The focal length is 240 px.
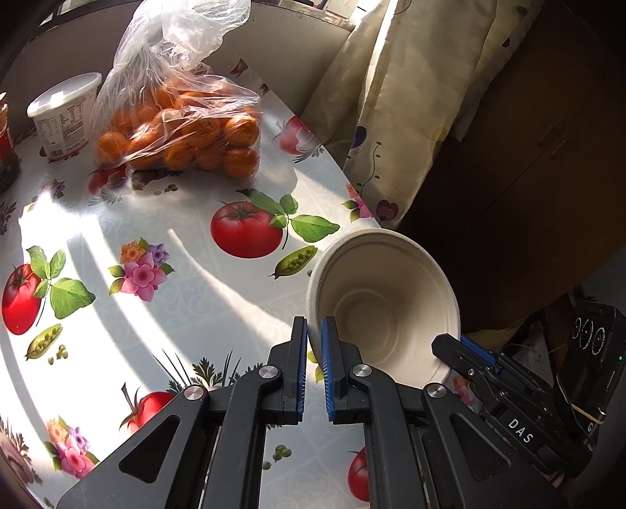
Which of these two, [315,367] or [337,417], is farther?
[315,367]

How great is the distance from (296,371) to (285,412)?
1.7 centimetres

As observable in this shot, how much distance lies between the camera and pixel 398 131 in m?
0.337

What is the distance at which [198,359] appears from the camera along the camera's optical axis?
0.483ft

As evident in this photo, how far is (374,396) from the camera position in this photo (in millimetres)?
66

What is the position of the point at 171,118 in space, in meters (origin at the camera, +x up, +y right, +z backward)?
(0.144, -0.140, -0.179)

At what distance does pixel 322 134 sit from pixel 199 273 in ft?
1.622

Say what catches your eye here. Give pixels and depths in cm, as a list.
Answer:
- curtain (394,97): 30.1 cm

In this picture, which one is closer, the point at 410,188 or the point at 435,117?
the point at 435,117

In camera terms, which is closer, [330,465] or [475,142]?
[330,465]

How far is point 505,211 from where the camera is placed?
0.580 metres

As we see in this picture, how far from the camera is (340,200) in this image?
0.881 feet

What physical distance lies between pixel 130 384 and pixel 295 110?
0.632 meters

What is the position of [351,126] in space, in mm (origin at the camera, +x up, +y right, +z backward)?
(328, 96, -508)

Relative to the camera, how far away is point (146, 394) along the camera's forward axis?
11.8 centimetres

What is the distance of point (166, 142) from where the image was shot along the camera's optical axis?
182mm

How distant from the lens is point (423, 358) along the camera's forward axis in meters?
0.168
